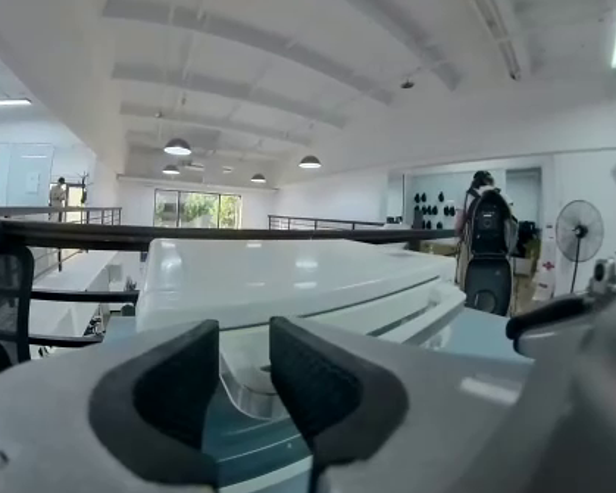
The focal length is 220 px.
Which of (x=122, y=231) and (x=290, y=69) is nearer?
(x=122, y=231)

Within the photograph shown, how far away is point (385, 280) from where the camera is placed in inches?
8.27

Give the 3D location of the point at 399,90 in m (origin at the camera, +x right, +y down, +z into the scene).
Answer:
(2.030, -3.051, 3.916)

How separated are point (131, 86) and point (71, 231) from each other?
4411 millimetres

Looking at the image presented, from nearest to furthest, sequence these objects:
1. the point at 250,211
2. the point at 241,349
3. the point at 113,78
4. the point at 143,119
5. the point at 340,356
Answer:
the point at 340,356
the point at 241,349
the point at 113,78
the point at 143,119
the point at 250,211

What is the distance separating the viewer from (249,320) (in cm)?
12.7

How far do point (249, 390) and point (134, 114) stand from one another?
5475 millimetres

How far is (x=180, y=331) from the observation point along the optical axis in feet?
0.250

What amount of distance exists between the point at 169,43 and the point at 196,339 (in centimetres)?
411.4

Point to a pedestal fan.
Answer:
(579, 234)

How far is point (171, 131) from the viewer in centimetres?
413.8

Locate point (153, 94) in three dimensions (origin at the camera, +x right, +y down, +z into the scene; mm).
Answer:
(-2891, -2968, 3006)

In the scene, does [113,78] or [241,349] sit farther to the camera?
[113,78]

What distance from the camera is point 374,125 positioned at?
15.614 feet

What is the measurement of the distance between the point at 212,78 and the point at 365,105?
3.296 meters

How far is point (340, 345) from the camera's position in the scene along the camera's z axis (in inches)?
3.14

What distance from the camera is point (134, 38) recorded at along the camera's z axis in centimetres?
171.7

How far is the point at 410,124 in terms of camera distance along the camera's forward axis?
170.60 inches
